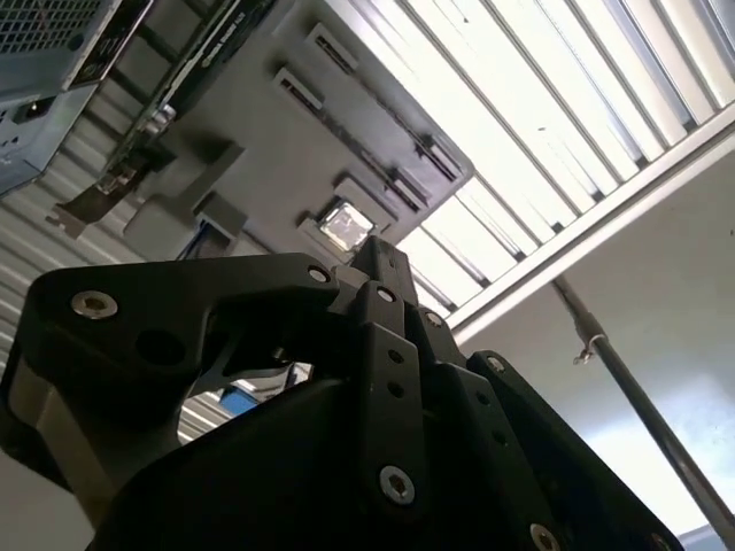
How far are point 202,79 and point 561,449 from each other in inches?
10.22

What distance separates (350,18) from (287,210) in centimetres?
14.9

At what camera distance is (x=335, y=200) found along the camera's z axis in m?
0.368

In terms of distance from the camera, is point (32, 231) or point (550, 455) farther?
point (32, 231)

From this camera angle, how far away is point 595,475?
87 mm

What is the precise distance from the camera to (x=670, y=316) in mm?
943

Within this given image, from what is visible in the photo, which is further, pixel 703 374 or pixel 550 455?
pixel 703 374

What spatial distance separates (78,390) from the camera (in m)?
0.066

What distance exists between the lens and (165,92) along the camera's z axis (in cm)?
25.7

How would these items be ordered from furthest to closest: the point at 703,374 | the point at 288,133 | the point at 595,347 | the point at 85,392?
the point at 703,374, the point at 595,347, the point at 288,133, the point at 85,392

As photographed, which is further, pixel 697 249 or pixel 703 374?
pixel 703 374

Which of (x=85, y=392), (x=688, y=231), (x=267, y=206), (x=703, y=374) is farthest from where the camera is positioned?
(x=703, y=374)

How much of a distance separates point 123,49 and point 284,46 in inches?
4.52

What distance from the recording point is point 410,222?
14.83 inches

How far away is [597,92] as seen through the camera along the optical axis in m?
0.332

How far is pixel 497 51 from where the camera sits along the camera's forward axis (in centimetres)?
31.8

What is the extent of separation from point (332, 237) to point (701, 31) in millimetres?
300

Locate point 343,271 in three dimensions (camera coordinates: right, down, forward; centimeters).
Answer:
(-0.7, -0.1, 13.1)

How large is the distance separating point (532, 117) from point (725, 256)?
88.5 centimetres

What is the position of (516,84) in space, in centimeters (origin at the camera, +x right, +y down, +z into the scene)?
(10.9, -13.9, 33.0)

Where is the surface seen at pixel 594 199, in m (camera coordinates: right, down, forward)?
(0.190, -0.063, 0.377)

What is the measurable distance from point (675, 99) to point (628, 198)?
8.0 cm

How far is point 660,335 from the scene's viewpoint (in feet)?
3.164
